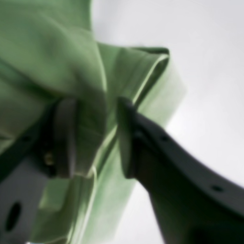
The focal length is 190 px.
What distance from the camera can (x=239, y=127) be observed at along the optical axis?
0.215m

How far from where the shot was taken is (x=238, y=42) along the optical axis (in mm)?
192

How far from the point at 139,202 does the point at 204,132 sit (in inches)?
3.71

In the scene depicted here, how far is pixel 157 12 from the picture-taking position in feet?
0.529

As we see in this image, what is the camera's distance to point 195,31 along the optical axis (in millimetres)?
176

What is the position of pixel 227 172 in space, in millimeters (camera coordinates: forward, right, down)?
(224, 112, 54)

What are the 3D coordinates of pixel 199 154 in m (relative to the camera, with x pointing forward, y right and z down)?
(0.207, 0.077, 0.033)

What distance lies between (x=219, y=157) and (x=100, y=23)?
178mm

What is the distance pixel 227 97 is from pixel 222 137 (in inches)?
1.61

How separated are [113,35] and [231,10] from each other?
0.362 ft

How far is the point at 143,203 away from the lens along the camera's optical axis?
0.192 metres

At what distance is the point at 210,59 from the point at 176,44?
38 millimetres

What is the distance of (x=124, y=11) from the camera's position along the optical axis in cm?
15.3

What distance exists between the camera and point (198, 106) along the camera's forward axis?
7.65 inches

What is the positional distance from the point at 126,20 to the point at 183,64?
0.209 feet

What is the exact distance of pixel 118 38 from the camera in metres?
0.156

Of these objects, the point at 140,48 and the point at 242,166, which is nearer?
the point at 140,48

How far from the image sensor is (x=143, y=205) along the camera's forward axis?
192 mm

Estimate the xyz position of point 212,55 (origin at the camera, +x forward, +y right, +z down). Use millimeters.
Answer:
(186, 81, -60)
